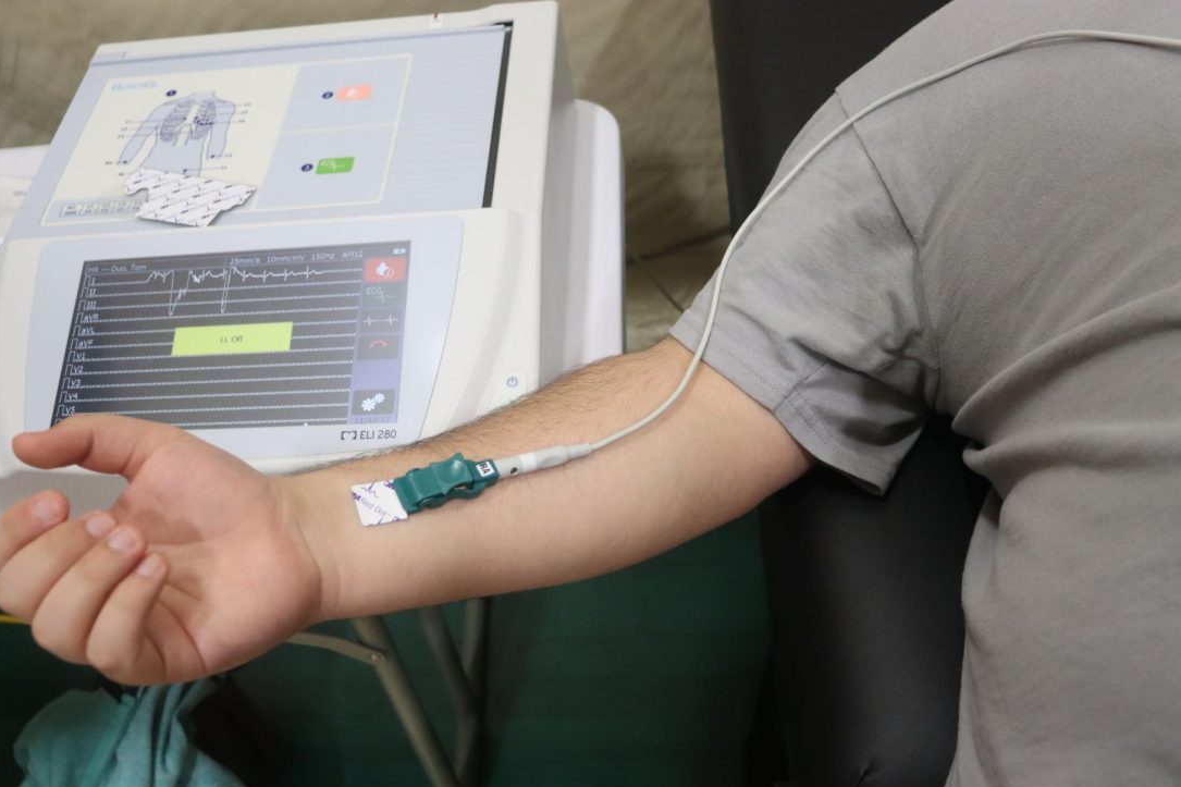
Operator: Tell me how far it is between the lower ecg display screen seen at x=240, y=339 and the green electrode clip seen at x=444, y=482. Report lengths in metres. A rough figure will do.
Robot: Approximately 0.17 m
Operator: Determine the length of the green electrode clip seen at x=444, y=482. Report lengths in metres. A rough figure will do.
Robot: Approximately 0.06 m
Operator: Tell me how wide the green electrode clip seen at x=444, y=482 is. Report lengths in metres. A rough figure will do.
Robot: Approximately 0.02 m
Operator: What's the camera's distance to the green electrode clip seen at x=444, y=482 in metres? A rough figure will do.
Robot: Approximately 0.71 m
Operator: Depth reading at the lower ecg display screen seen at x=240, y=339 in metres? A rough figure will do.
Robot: Approximately 0.79 m
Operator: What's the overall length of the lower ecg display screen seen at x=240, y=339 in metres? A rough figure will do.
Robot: Approximately 0.20 m
